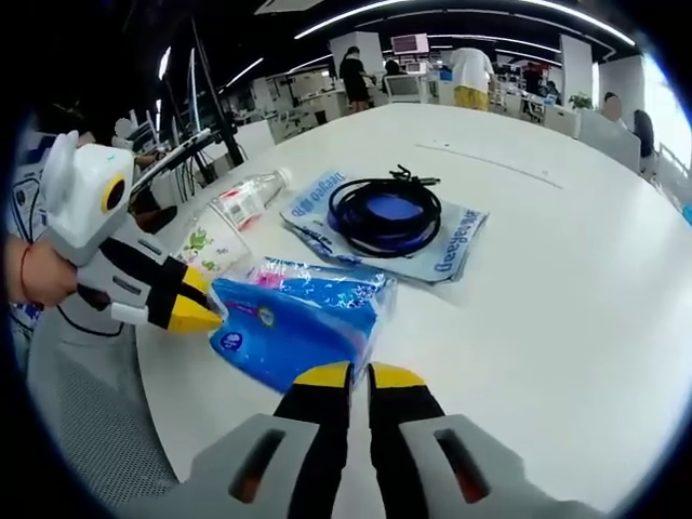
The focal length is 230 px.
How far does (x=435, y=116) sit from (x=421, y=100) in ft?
7.612

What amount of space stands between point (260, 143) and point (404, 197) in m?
2.004

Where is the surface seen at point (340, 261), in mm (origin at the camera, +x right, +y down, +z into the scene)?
(-14, -2, 207)

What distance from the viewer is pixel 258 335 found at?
15.9cm

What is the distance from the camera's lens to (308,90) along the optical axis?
412.5 cm

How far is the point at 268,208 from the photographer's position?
31.0 cm

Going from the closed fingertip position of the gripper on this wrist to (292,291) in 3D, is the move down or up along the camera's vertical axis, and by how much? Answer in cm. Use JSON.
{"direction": "up", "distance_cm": 3.2}

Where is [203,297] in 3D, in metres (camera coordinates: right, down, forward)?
(-0.128, 0.029, 0.160)

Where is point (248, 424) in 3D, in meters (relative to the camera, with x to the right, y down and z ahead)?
(-0.034, 0.050, 0.052)

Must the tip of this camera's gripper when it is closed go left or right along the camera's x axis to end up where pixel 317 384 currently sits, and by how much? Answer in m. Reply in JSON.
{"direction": "left", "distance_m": 0.027}

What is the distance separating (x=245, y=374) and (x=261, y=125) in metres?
2.152

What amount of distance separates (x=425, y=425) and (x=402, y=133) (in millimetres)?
557

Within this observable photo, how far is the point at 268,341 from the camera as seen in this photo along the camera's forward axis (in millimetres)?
155

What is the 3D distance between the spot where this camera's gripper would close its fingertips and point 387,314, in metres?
0.041

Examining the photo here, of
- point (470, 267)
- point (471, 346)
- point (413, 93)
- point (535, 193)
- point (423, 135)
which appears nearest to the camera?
point (471, 346)

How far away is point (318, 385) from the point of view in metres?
0.083

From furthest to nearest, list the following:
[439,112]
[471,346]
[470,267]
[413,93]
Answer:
[413,93] > [439,112] > [470,267] > [471,346]

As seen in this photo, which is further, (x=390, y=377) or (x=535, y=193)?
(x=535, y=193)

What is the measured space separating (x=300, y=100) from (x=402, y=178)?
17.200 feet

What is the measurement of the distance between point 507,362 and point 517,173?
0.309 metres

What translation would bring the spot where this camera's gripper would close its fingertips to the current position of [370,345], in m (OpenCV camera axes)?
(-0.002, -0.003, 0.011)

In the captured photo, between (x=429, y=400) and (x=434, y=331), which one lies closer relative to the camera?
(x=429, y=400)

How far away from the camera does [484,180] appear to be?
27.4 cm

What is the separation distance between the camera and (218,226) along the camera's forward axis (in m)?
0.199

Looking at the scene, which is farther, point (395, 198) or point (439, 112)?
point (439, 112)

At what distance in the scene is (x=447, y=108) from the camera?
2.278ft

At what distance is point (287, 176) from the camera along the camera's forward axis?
312 millimetres
